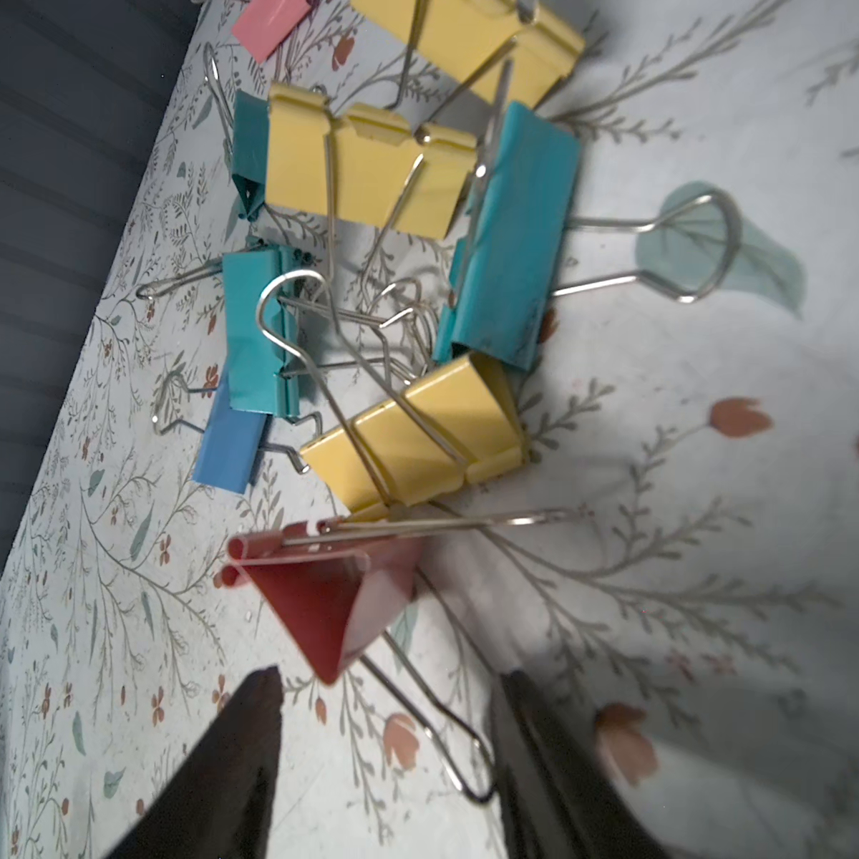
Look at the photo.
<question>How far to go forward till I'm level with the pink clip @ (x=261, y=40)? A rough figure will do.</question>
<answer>It's 0.24 meters.</answer>
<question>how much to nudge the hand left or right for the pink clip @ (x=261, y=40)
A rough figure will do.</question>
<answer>0.07 meters left, more or less.</answer>
